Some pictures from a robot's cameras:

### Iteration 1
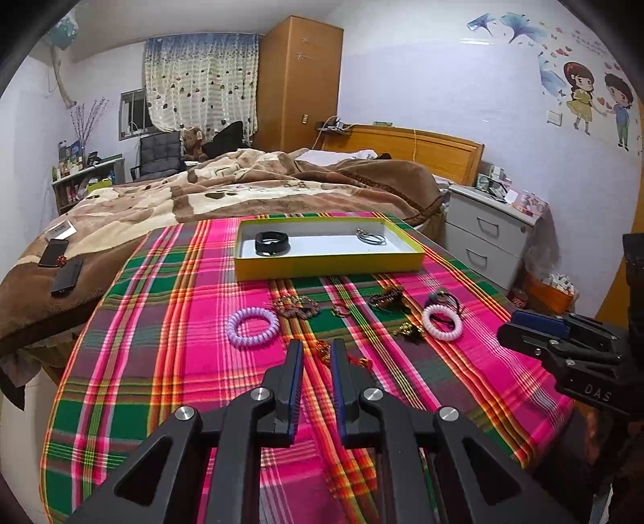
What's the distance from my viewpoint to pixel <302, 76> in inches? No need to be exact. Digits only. 64
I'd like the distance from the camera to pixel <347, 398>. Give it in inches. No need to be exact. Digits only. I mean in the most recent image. 3

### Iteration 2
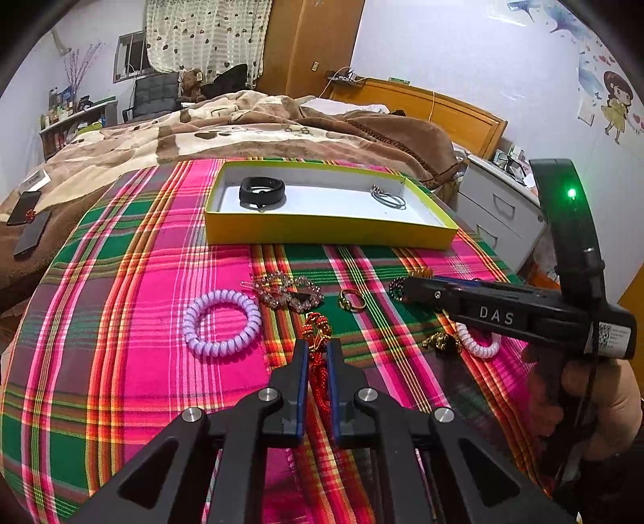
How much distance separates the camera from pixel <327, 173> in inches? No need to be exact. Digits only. 13
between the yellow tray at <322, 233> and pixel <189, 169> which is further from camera pixel <189, 169>
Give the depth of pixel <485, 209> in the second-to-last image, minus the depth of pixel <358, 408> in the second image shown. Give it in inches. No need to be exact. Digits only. 29
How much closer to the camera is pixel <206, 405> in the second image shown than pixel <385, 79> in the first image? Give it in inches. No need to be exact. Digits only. 51
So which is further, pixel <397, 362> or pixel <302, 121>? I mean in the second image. pixel <302, 121>
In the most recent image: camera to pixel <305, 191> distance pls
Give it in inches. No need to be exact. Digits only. 13
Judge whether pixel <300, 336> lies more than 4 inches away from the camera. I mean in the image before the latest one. yes
